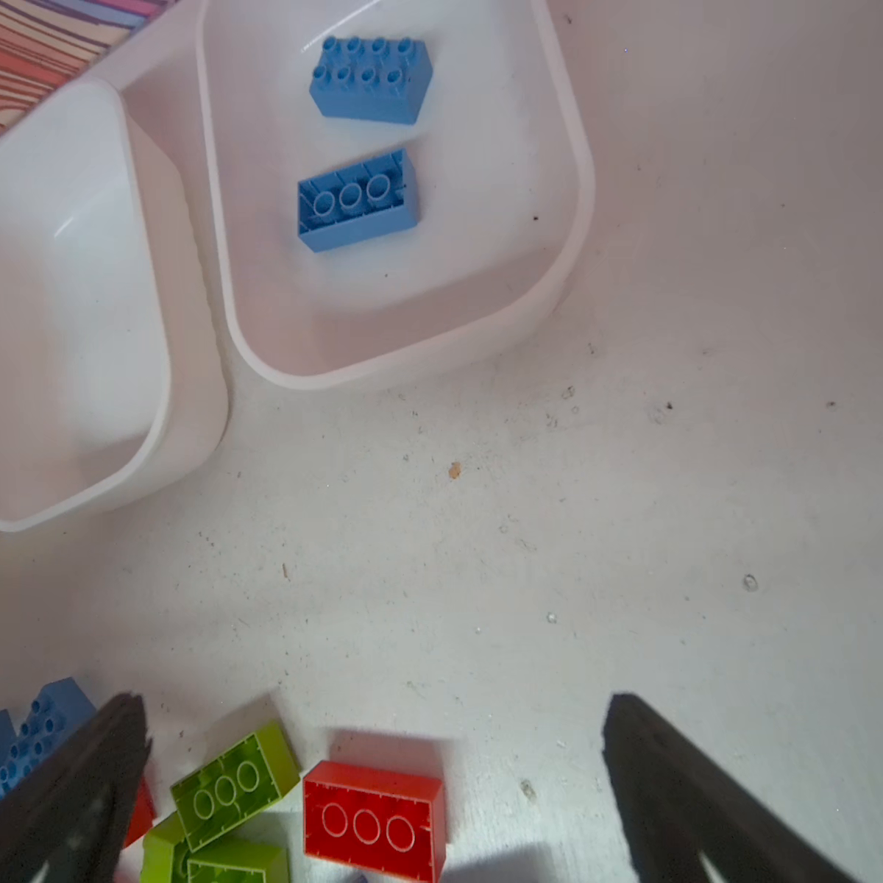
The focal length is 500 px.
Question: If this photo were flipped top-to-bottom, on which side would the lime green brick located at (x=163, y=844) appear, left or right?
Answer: left

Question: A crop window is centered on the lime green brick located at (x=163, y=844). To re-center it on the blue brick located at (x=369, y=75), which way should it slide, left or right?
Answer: right

